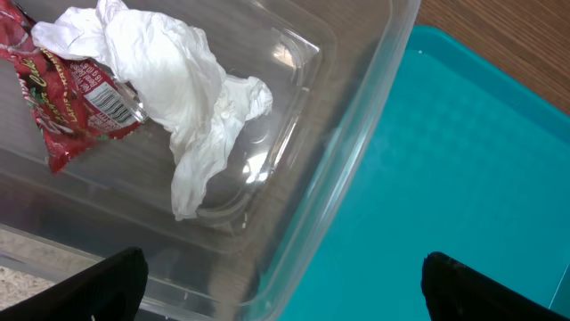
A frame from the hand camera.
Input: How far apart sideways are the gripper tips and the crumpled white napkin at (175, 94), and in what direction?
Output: 0.062 meters left
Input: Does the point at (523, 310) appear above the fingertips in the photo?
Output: no
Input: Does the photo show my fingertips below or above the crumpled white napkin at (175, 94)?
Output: below
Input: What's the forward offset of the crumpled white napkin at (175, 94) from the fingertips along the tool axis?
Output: ~0.091 meters
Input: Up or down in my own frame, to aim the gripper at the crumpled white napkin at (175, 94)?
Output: up
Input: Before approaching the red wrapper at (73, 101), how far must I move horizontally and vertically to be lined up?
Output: 0.123 meters left and 0.030 meters up
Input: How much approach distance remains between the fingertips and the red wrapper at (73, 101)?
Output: ~0.094 meters
